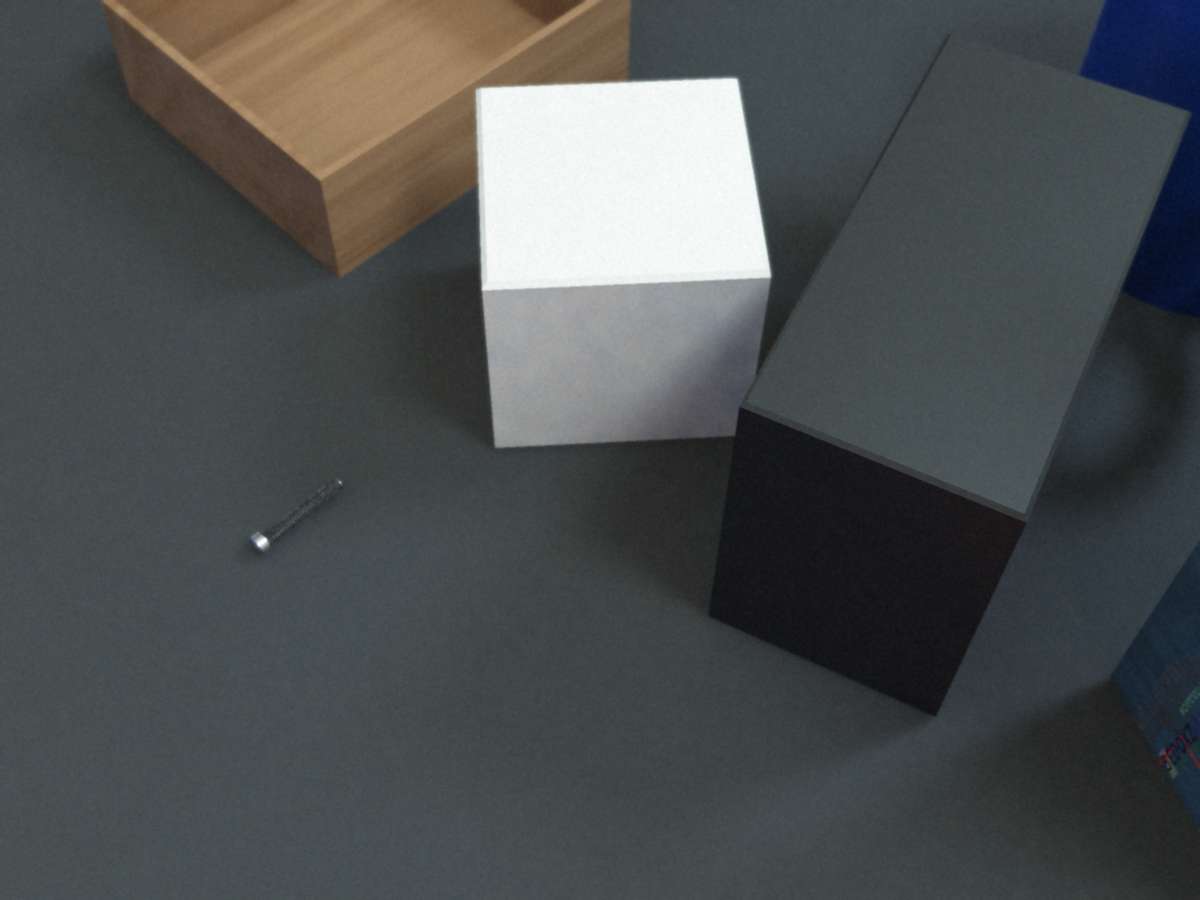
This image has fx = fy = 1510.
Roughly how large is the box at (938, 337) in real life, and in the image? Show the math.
True span ~ 12.0 cm
Edge pixels: (798, 655), (1058, 69)
Apparent span = sqrt((1058 - 798)**2 + (655 - 69)**2) = 641 px
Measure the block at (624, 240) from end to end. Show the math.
True span ~ 7.3 cm
Edge pixels: (618, 83), (633, 440)
Apparent span = sqrt((633 - 618)**2 + (440 - 83)**2) = 357 px
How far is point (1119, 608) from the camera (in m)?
0.299
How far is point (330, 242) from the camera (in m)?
0.336
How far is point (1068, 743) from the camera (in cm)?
28.3
